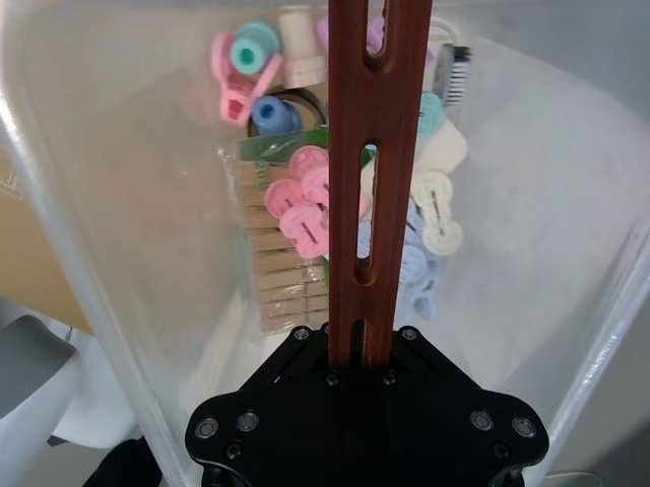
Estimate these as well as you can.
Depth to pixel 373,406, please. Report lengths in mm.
Roughly 112mm.
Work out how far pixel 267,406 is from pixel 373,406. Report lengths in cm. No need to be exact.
Roughly 3cm.
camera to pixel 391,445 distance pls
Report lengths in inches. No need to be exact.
I'd say 4in.
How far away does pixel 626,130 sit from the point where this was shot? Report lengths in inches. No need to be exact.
About 13in from the camera.
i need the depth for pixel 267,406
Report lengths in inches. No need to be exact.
Somewhere near 4in.
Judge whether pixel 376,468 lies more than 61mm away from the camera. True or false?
true
